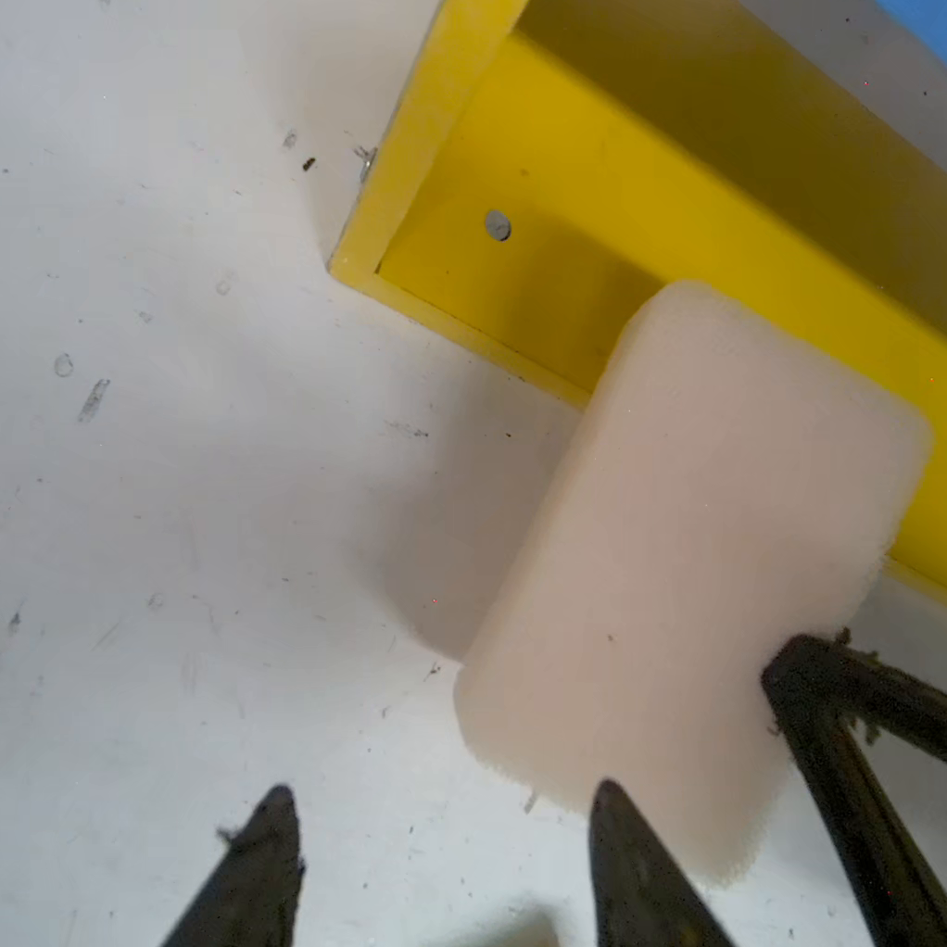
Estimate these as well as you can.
### I'd like to know the width of the pale sponge. [inches]
2.7 inches

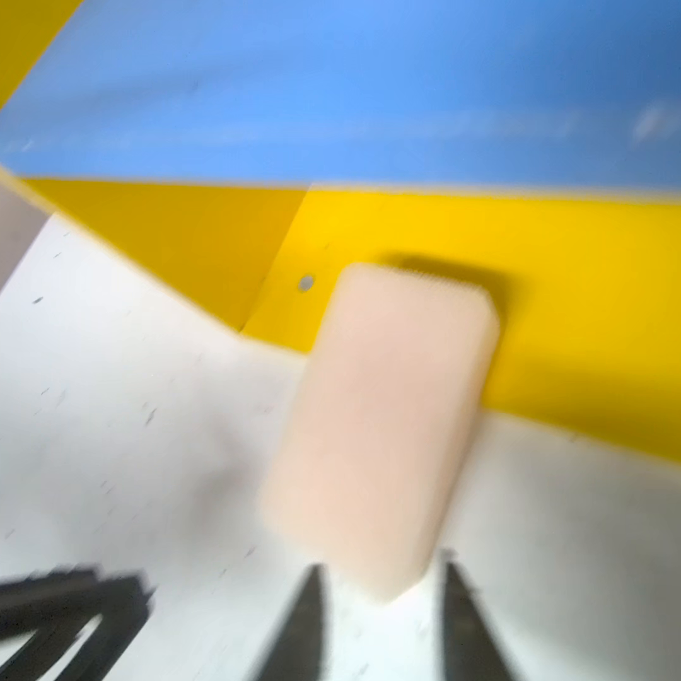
### I'd like to know the width of the white sponge. [inches]
2.9 inches

